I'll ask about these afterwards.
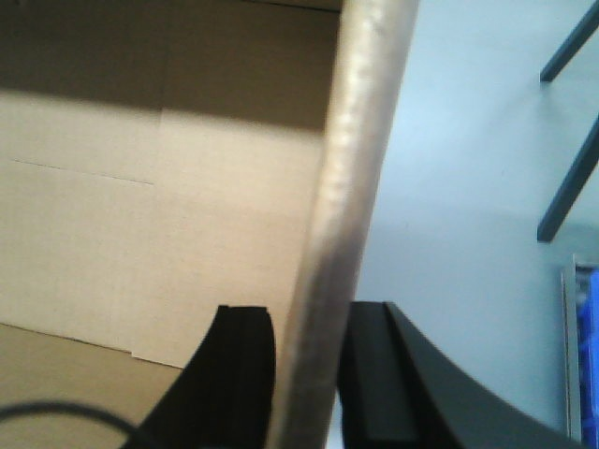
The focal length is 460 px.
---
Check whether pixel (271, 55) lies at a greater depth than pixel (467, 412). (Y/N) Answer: Y
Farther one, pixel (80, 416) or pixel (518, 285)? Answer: pixel (518, 285)
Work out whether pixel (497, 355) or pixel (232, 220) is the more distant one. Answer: pixel (497, 355)
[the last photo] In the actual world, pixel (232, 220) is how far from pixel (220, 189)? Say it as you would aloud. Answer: twenty-three millimetres
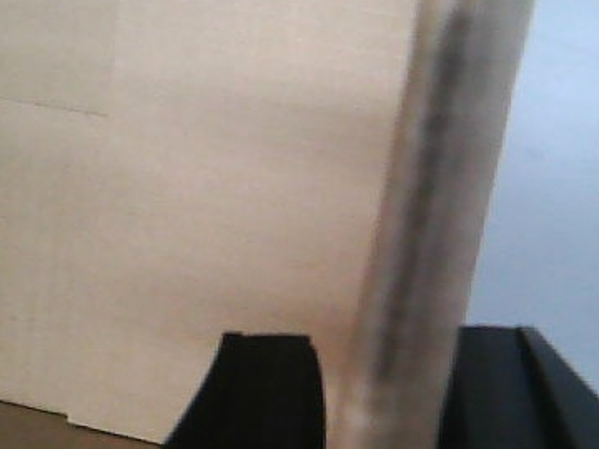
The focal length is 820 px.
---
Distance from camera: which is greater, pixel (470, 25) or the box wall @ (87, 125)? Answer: the box wall @ (87, 125)
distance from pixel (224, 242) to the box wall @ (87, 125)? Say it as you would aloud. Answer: seventy-one millimetres
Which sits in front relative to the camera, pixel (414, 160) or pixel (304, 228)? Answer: pixel (414, 160)
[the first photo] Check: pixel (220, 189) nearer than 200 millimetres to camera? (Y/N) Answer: N
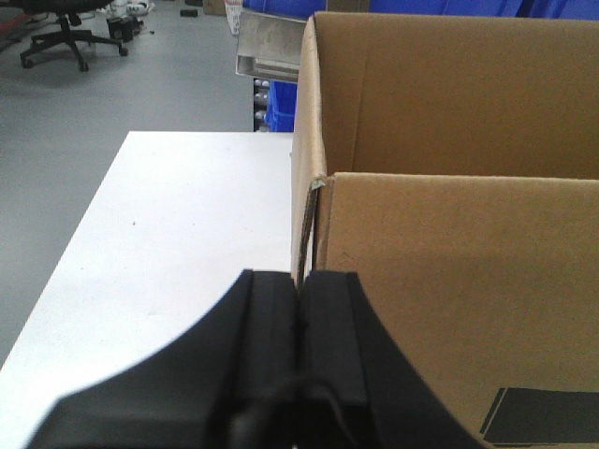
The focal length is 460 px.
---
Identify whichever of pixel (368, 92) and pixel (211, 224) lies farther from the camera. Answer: pixel (211, 224)
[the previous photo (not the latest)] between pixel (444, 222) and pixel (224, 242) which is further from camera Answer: pixel (224, 242)
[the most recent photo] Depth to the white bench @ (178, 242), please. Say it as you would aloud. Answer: five hundred sixty-five millimetres
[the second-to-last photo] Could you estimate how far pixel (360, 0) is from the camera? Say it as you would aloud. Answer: two hundred ninety-three millimetres
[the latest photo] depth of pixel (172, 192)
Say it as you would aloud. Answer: six hundred fifty millimetres
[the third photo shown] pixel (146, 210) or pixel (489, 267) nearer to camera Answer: pixel (489, 267)
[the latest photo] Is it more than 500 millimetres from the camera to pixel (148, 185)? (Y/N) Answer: Y
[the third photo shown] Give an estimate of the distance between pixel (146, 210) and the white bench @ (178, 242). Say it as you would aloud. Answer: eighty-one millimetres
